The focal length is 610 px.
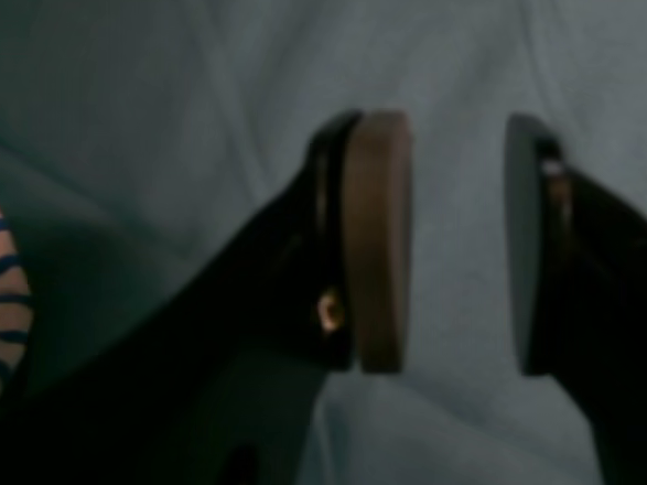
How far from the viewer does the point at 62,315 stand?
0.280 m

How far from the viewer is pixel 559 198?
0.256 feet

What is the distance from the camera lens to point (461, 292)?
0.771ft

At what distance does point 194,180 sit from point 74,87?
70 millimetres

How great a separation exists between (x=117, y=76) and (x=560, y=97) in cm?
19.0

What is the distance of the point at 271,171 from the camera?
259 millimetres

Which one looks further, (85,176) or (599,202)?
(85,176)

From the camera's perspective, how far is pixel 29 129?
0.952 feet

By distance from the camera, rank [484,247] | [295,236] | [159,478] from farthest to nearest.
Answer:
1. [484,247]
2. [295,236]
3. [159,478]

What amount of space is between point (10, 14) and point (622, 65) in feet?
0.882

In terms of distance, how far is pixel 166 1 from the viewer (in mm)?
278

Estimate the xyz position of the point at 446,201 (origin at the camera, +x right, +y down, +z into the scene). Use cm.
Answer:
(5.0, -1.6, 23.8)

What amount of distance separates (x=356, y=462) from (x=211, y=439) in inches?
7.46

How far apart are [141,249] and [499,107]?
159 mm

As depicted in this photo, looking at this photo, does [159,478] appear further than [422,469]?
No

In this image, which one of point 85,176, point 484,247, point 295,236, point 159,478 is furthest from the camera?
point 85,176

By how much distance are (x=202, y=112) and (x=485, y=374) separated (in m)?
0.160

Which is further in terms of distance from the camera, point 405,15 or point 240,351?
point 405,15

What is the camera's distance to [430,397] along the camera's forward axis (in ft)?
0.776

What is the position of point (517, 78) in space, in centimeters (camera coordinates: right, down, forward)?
(7.9, -6.7, 23.2)

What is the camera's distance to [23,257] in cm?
28.7

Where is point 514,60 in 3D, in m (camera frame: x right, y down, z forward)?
(0.078, -0.075, 0.233)

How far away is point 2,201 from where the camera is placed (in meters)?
0.291
